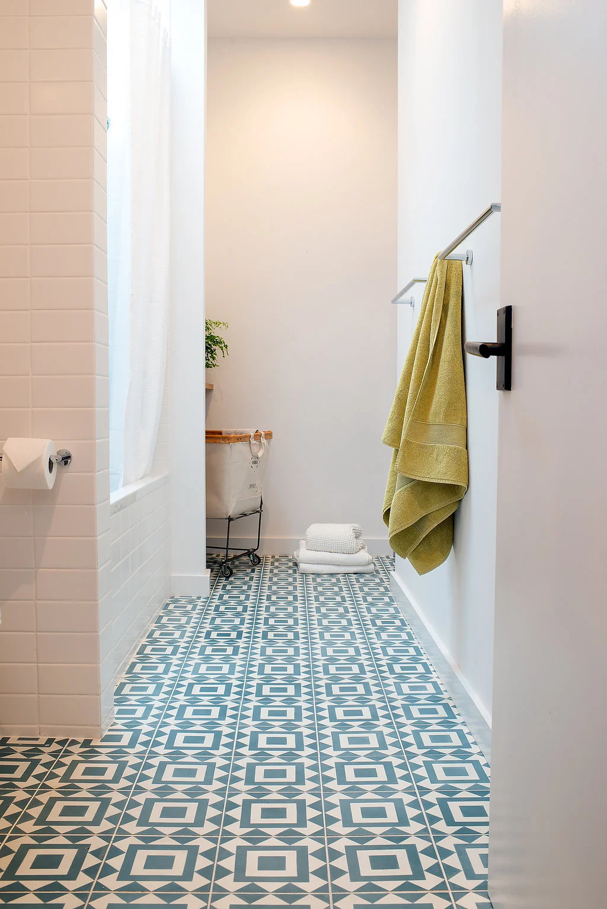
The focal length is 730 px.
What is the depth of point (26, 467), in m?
1.70
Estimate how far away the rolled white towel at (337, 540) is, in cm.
365.6
